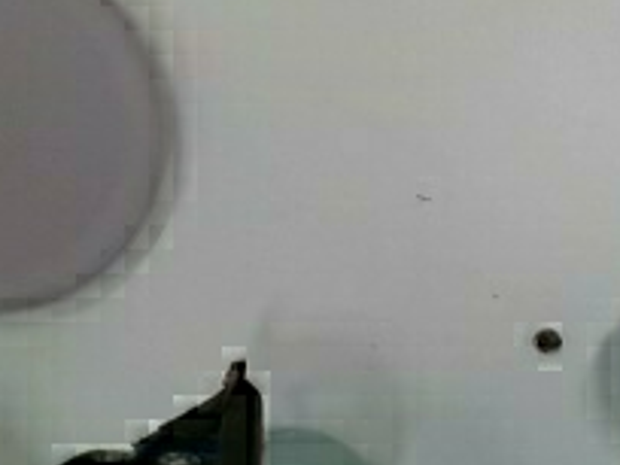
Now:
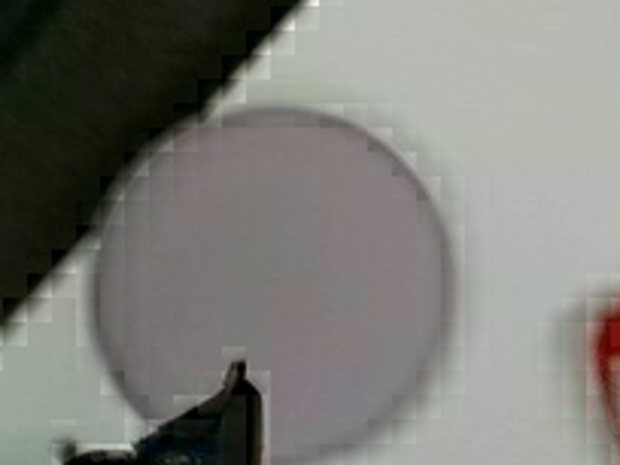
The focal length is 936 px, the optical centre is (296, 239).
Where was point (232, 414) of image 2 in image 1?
on the gripper
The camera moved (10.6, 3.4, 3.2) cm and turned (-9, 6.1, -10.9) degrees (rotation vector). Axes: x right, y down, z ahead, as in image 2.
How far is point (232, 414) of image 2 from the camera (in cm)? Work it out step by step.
Same point in image 1: it moves with the camera, so can't triangulate
Depth by eye ≈ 13.8 cm
